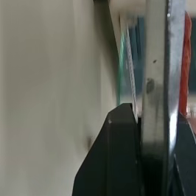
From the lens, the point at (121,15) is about 0.289 metres away.
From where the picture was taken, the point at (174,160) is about 0.063 metres away.
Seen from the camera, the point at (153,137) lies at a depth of 0.063 metres.
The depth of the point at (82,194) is 0.062 metres.
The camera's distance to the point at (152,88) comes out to 0.061 metres.
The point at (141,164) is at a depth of 0.063 metres.
